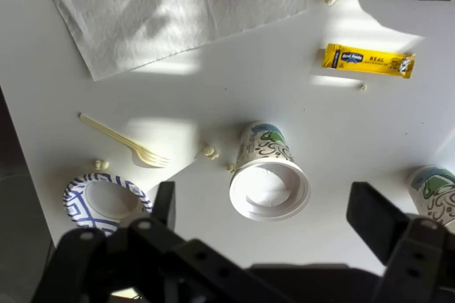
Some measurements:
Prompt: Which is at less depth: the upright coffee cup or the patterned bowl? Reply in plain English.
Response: The closer one is the upright coffee cup.

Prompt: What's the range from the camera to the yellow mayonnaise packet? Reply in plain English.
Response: The camera is 15.3 inches from the yellow mayonnaise packet.

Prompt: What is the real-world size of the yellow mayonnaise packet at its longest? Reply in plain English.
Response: Looks like 4.2 inches.

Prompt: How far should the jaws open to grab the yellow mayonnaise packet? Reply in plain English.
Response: Around 1.0 inches, I'd say.

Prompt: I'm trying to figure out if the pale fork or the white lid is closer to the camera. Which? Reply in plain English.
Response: It looks like the white lid is nearer.

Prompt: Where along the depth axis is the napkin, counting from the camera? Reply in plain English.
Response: 16.0 inches, roughly.

